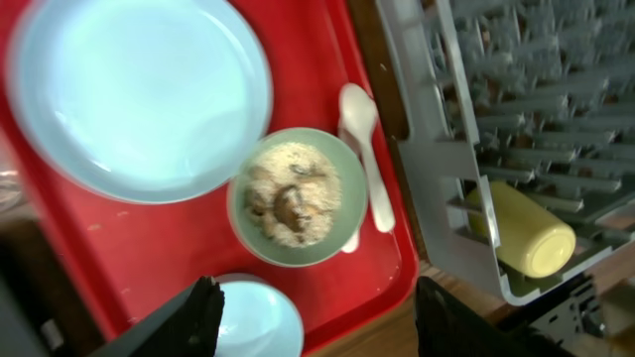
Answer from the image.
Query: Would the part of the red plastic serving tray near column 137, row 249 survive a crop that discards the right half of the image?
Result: yes
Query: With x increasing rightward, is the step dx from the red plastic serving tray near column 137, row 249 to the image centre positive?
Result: yes
